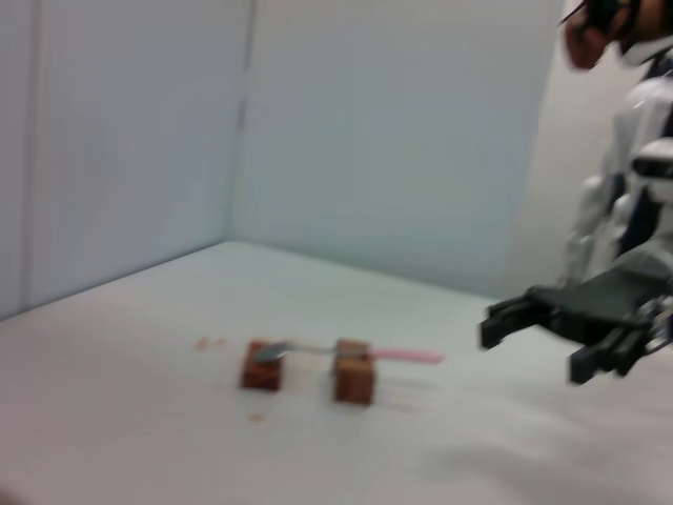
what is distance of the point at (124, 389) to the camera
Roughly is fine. about 44 cm
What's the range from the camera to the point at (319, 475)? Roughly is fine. about 38 cm
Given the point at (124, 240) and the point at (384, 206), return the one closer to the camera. the point at (124, 240)
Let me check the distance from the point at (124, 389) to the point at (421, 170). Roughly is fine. about 53 cm
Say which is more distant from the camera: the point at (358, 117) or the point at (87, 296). the point at (358, 117)
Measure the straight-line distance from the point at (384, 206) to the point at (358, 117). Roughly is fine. about 13 cm
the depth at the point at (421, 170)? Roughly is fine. about 86 cm
